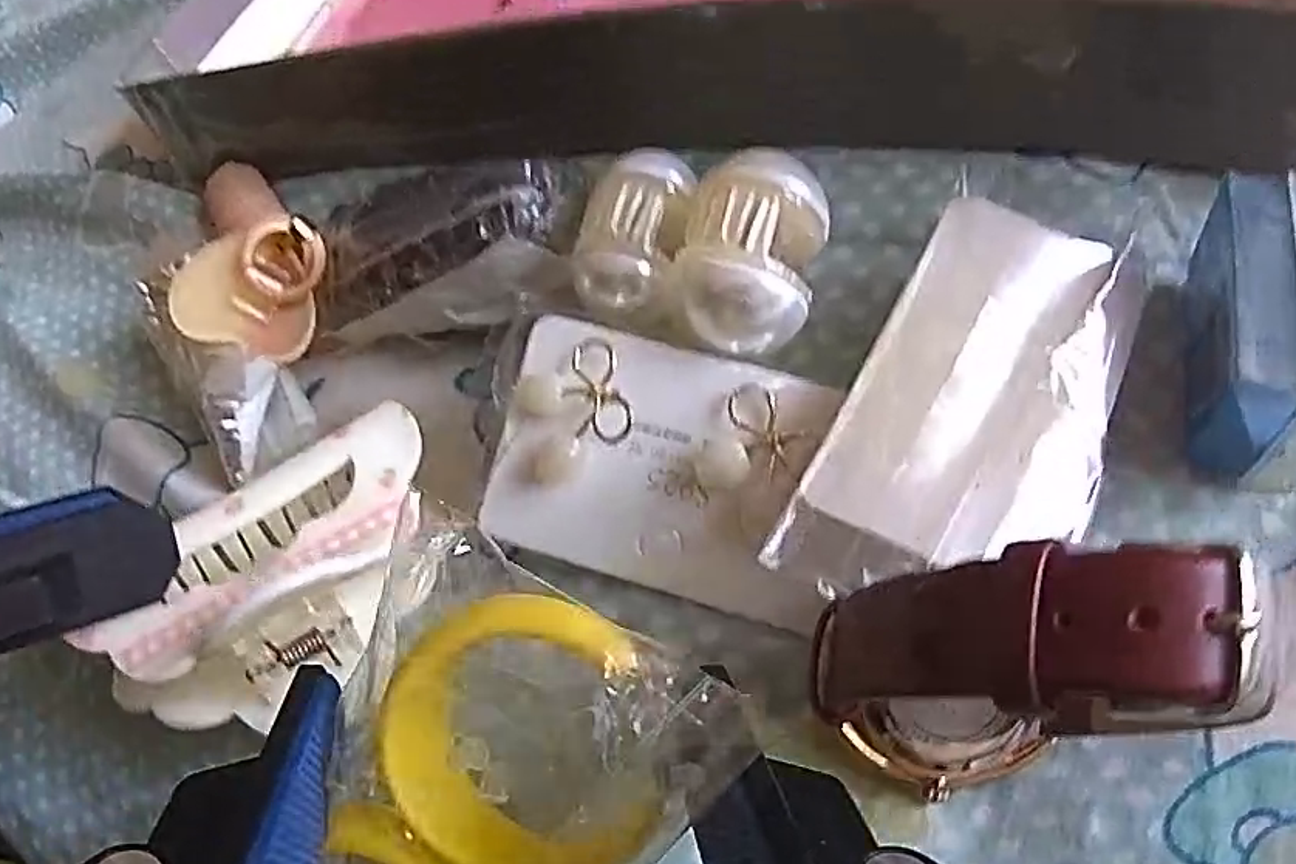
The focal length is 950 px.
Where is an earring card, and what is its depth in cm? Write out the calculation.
Location: (634, 512)
Edge pixels: (642, 584), (708, 355)
Size in the image = √((708 - 642)² + (584 - 355)²) = 238 px
True size ≈ 4.0 cm
Depth = focal length · true size / size in the image = 950 · 4.0 / 238 = 16.0 cm
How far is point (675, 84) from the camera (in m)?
0.18
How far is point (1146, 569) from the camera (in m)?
0.07
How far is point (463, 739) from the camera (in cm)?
10.2
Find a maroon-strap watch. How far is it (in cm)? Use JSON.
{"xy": [951, 673], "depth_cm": 8.6}
